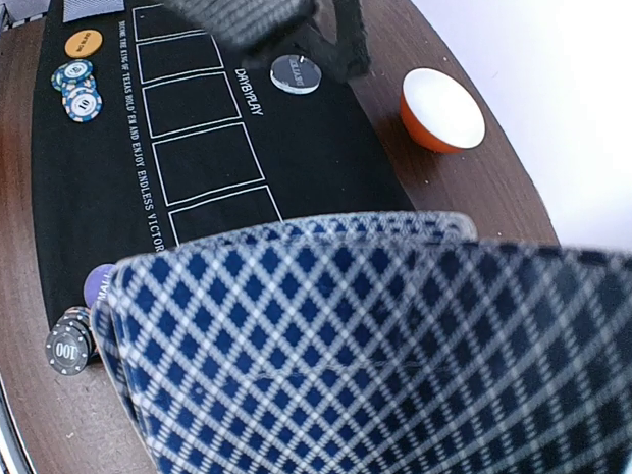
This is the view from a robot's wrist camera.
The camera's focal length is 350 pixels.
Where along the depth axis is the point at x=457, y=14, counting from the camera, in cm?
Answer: roughly 48.5 cm
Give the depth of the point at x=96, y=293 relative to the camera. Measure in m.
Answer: roughly 0.245 m
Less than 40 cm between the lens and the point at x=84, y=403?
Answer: yes
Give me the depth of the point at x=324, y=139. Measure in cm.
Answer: roughly 35.6 cm
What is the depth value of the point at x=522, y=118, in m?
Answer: roughly 0.454 m
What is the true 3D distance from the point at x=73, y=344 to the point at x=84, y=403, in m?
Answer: roughly 0.061 m
